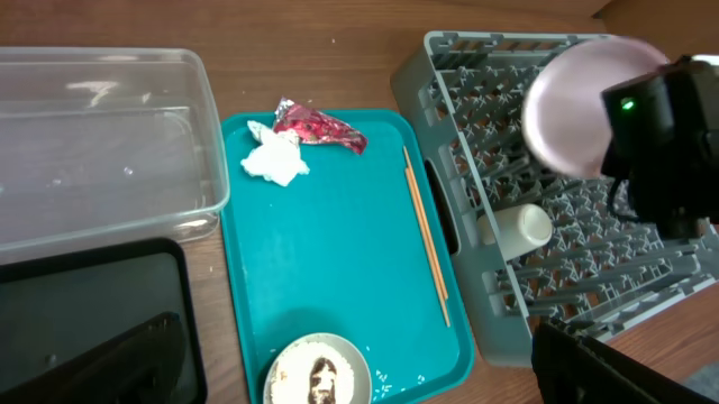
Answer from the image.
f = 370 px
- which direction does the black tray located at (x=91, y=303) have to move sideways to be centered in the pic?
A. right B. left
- A.
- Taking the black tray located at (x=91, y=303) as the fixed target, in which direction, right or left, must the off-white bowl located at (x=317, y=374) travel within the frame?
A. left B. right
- A.
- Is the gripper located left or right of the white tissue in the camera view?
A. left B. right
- B.
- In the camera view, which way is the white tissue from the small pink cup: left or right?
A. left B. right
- A.
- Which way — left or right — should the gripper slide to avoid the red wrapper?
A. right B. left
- A.
